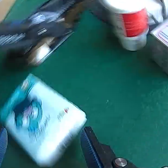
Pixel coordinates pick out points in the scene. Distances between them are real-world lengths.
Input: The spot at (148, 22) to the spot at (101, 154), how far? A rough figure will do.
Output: 6 in
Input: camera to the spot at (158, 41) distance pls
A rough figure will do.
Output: 5 in
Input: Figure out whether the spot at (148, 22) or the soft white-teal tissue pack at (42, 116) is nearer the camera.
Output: the soft white-teal tissue pack at (42, 116)
